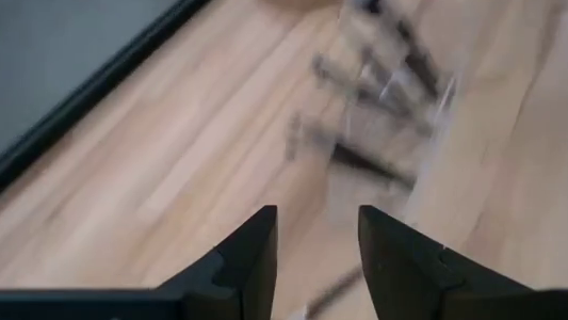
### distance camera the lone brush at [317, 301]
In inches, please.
roughly 9.8 inches

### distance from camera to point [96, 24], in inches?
roughly 74.2 inches

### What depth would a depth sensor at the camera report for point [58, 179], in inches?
roughly 13.2 inches

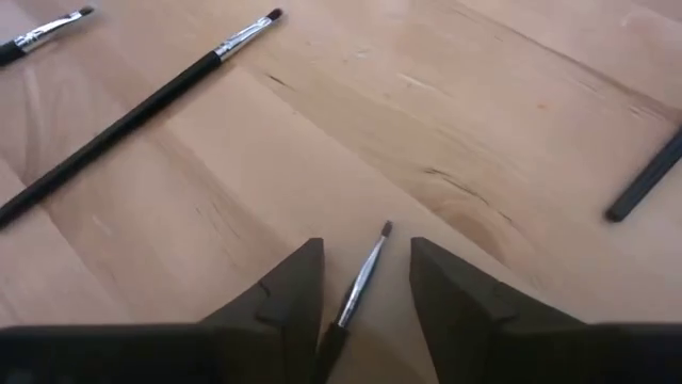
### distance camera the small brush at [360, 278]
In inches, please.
roughly 3.6 inches

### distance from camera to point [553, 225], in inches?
roughly 3.8 inches

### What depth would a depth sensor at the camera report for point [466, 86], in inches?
roughly 4.6 inches

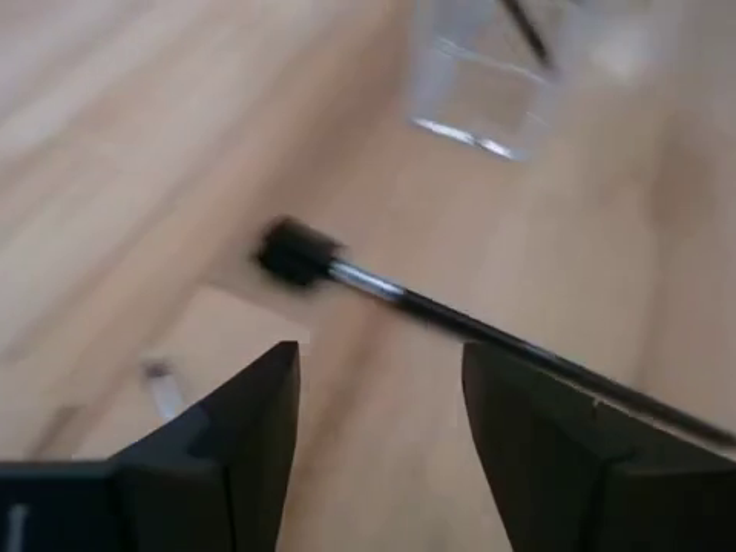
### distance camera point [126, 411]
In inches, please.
roughly 5.3 inches

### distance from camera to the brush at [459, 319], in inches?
roughly 6.3 inches

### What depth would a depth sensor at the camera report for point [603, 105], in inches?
roughly 9.0 inches

